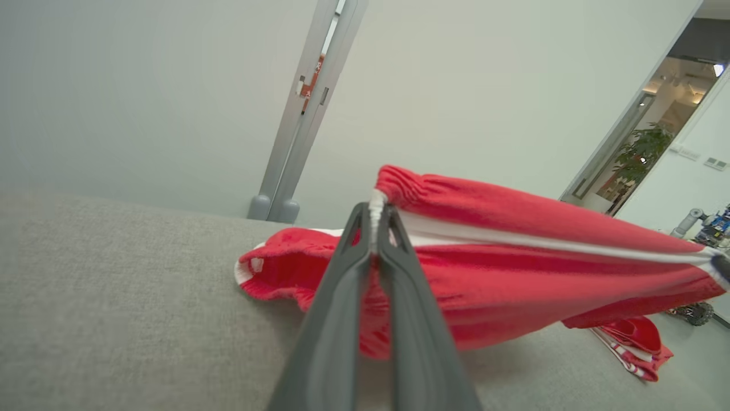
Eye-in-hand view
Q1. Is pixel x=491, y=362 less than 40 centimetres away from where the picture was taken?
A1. Yes

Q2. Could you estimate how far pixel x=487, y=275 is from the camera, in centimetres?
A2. It's roughly 12.6 centimetres from the lens.

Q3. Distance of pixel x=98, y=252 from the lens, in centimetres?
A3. About 19.0 centimetres.

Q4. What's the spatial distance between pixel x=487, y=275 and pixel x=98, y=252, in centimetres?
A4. It comes to 25.5 centimetres.

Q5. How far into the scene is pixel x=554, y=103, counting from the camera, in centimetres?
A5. Around 75.5 centimetres.

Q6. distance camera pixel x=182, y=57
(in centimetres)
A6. Approximately 43.5 centimetres.

